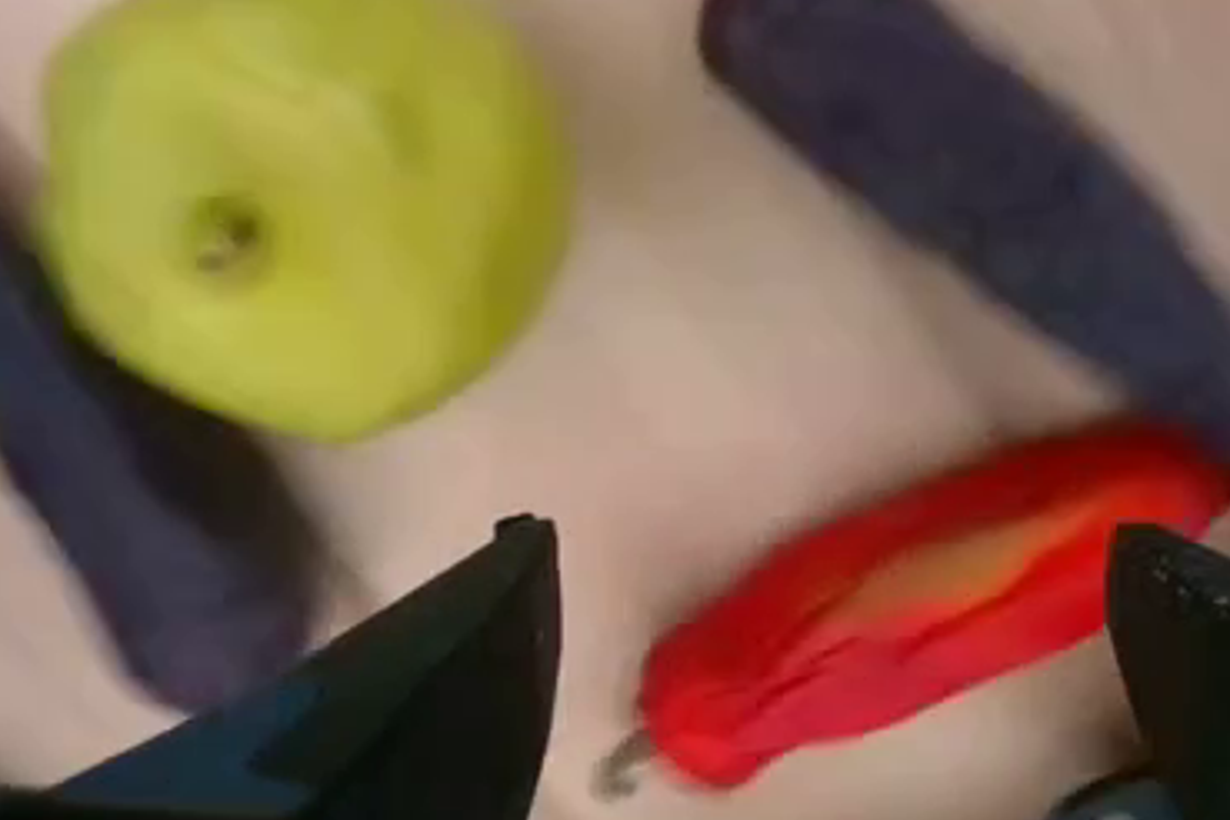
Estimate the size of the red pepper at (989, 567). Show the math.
Physical size ≈ 12.2 cm
Edge pixels: (640, 718), (1228, 465)
Apparent size = √((1228 − 640)² + (718 − 465)²) = 640 px
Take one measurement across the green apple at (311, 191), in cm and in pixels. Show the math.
Physical size ≈ 7.0 cm
Edge pixels: (48, 191), (568, 191)
Apparent size = 568 − 48 = 520 px
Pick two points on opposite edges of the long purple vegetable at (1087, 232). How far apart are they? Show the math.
Physical size ≈ 2.6 cm
Edge pixels: (1020, 311), (1133, 179)
Apparent size = √((1133 − 1020)² + (311 − 179)²) = 174 px
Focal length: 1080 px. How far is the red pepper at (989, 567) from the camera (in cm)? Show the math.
Distance from the camera = focal length × physical size / apparent size = 1080 × 12.2 / 640 = 20.6 cm
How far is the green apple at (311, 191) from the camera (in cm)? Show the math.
Distance from the camera = focal length × physical size / apparent size = 1080 × 7.0 / 520 = 14.5 cm
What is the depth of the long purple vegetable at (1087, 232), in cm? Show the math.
Distance from the camera = focal length × physical size / apparent size = 1080 × 2.6 / 174 = 16.1 cm
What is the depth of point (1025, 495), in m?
0.203
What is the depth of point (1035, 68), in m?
0.187
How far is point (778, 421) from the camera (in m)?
0.216
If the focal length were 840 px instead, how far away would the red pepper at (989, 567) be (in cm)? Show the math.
Distance from the camera = focal length × physical size / apparent size = 840 × 12.2 / 640 = 16.0 cm
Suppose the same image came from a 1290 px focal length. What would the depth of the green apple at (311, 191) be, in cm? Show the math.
Distance from the camera = focal length × physical size / apparent size = 1290 × 7.0 / 520 = 17.4 cm
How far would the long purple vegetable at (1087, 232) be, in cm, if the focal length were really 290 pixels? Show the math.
Distance from the camera = focal length × physical size / apparent size = 290 × 2.6 / 174 = 4.3 cm
